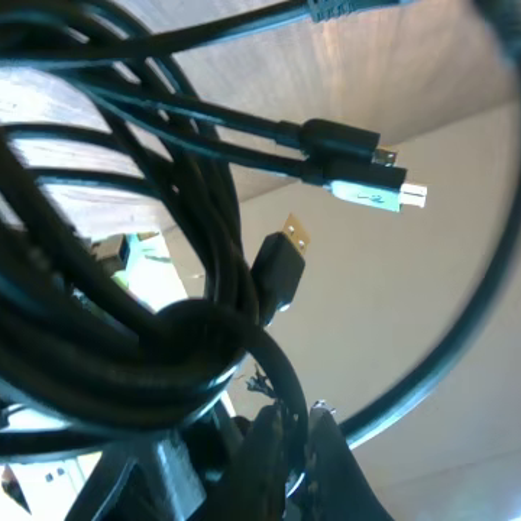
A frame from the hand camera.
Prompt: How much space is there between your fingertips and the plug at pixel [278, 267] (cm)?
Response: 5.3

